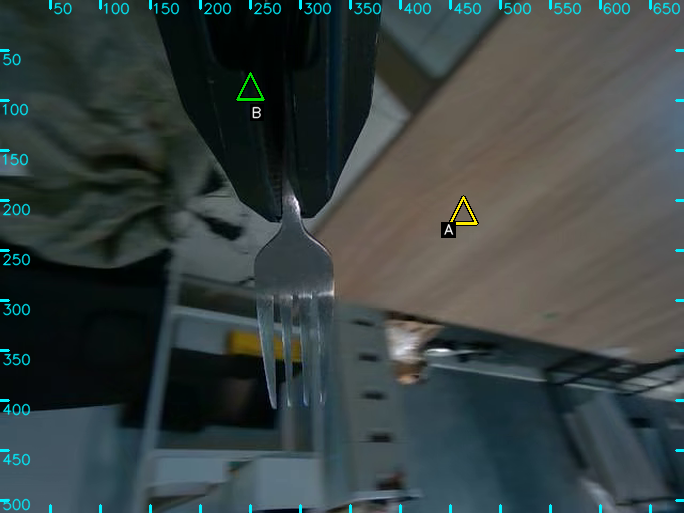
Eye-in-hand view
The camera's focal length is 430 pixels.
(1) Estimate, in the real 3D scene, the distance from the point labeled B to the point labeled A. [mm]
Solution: about 282 mm
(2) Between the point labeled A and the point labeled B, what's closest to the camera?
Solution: the point labeled B
